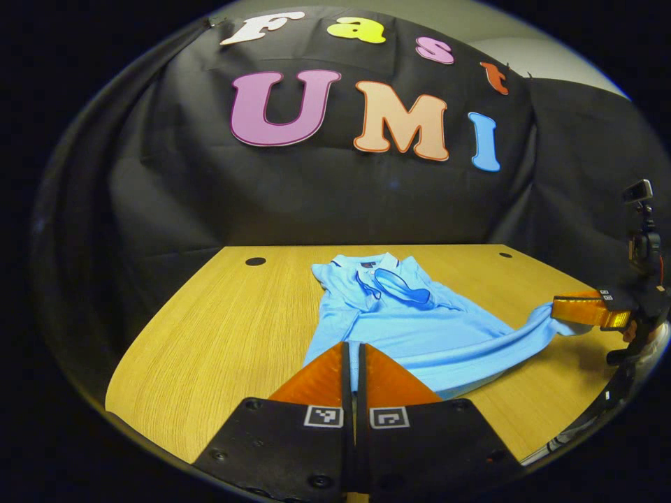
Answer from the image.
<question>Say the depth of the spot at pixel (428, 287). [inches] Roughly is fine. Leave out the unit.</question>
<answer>15</answer>
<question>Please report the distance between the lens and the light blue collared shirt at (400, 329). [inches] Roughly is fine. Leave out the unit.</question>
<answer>11</answer>
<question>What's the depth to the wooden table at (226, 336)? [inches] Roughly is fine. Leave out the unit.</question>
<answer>10</answer>
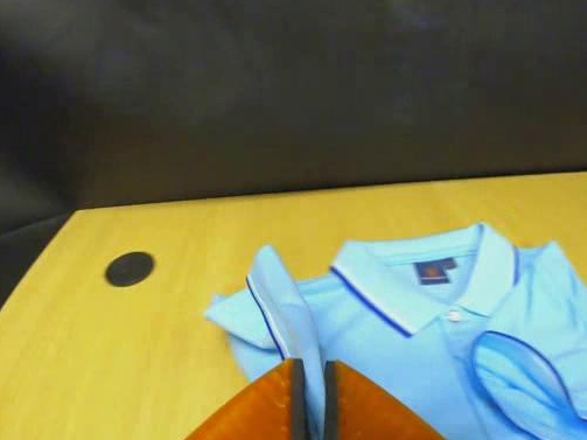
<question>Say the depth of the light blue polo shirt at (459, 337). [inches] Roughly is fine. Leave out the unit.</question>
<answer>9</answer>
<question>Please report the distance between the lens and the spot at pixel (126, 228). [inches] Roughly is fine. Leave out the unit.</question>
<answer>15</answer>
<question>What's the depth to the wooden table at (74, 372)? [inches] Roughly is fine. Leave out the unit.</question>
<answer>8</answer>
